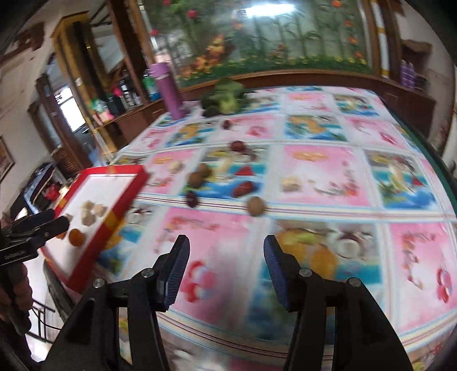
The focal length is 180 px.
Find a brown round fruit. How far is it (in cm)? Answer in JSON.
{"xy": [256, 206], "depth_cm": 19.2}
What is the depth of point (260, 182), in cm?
23.5
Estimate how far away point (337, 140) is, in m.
0.260
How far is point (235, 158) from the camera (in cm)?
28.9
